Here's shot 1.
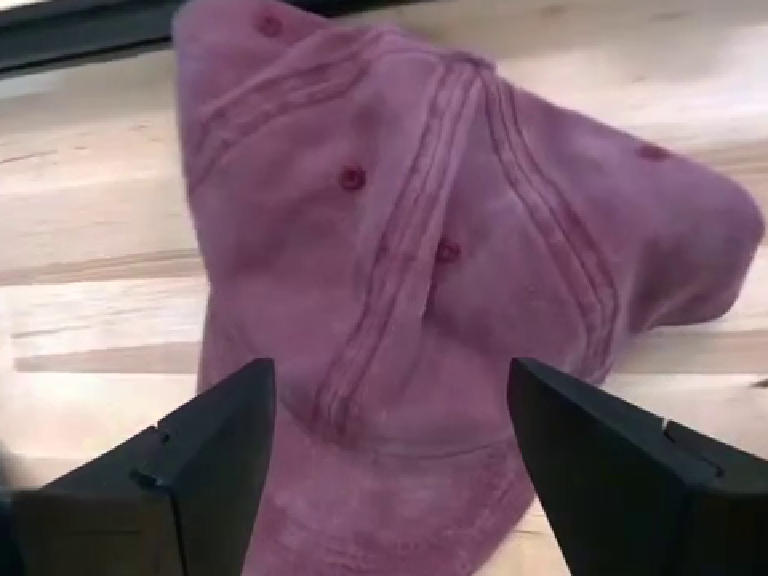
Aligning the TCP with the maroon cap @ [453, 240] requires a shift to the right.
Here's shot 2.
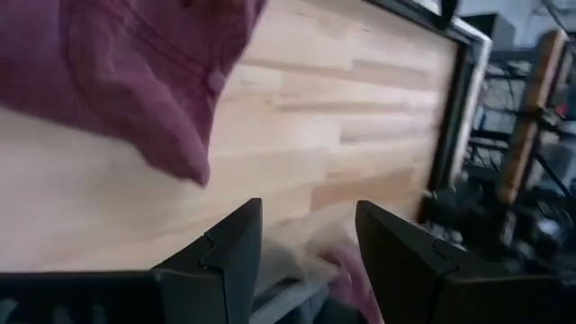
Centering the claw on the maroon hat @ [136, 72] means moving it 103 mm to the left and 48 mm up.
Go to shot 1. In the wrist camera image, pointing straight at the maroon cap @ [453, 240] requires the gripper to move up.
